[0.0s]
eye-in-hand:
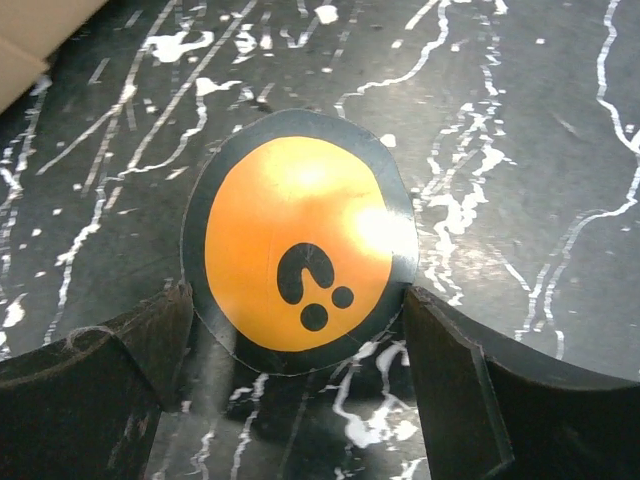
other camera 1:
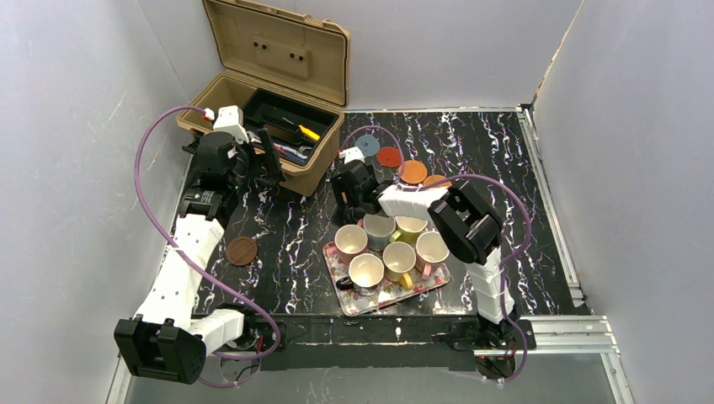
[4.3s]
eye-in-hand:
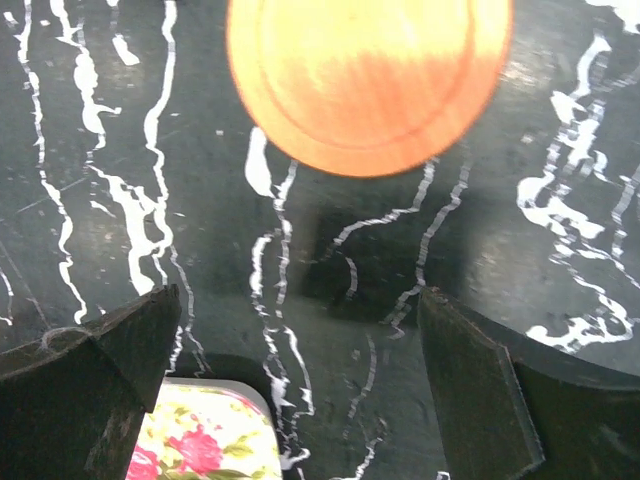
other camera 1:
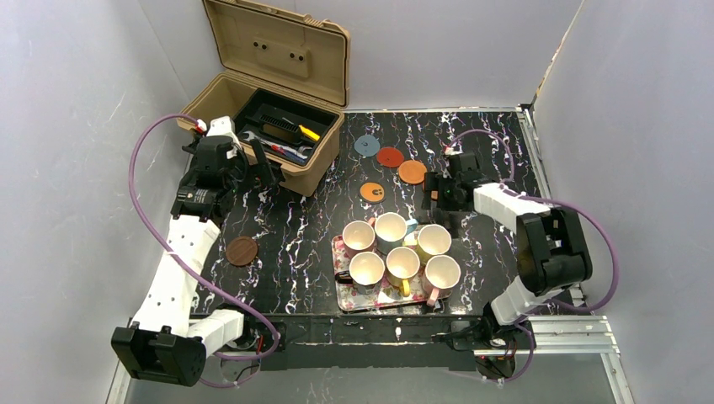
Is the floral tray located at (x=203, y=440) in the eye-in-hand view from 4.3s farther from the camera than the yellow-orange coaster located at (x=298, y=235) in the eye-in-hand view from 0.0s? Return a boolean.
true
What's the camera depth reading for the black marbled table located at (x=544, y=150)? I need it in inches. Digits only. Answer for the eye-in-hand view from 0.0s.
6.0
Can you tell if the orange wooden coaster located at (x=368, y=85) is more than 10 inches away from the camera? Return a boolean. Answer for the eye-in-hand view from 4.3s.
false
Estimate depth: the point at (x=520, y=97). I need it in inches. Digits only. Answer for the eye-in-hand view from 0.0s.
6.0
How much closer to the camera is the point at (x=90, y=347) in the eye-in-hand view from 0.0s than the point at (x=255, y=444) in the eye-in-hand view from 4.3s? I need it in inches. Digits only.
4.4
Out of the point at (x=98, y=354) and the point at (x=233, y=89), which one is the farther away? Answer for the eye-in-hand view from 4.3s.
point at (x=233, y=89)
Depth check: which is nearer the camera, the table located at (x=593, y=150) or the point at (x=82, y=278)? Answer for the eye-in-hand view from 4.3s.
table located at (x=593, y=150)
